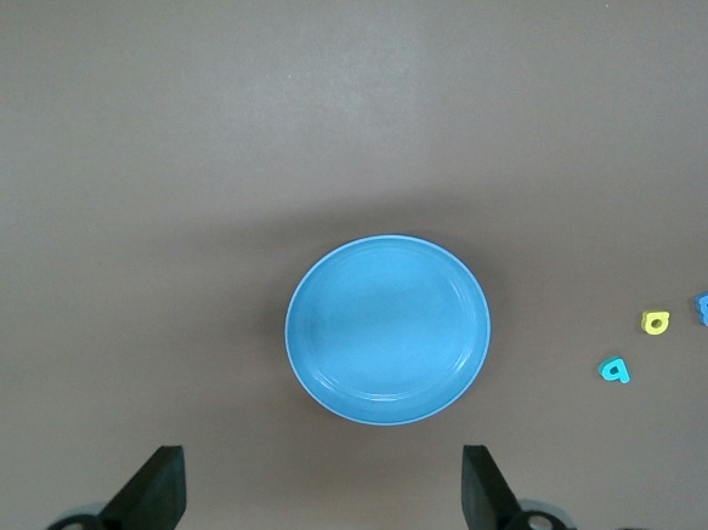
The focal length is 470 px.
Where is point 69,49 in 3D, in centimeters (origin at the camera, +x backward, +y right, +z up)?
(-40.7, -24.4, 18.6)

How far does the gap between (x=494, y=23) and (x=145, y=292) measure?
40.7 centimetres

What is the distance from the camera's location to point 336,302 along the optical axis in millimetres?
462

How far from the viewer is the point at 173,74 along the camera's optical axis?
414 millimetres

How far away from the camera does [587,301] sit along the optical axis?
47.6 centimetres

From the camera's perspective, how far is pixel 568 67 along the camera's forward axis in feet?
1.39

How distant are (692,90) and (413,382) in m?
0.38

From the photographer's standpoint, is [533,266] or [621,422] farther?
[621,422]

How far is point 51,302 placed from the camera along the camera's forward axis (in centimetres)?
45.8

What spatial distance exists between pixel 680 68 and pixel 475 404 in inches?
14.73

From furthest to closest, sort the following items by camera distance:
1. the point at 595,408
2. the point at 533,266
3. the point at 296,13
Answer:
the point at 595,408, the point at 533,266, the point at 296,13

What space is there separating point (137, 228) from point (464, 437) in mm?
399

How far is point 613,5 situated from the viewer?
41.3 centimetres

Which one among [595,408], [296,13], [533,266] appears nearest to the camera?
[296,13]

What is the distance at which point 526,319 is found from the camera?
478 millimetres

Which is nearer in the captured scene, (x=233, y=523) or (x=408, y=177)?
(x=408, y=177)

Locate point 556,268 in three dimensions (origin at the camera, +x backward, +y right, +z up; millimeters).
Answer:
(-467, 202, -4)

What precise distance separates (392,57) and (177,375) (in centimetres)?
37.2

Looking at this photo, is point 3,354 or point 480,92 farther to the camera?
point 3,354

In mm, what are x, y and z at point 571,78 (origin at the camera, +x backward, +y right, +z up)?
(-426, 196, 169)

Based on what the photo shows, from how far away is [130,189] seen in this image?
43.6 cm

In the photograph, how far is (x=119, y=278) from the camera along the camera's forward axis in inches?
17.91

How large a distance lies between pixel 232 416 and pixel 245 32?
37.3 centimetres
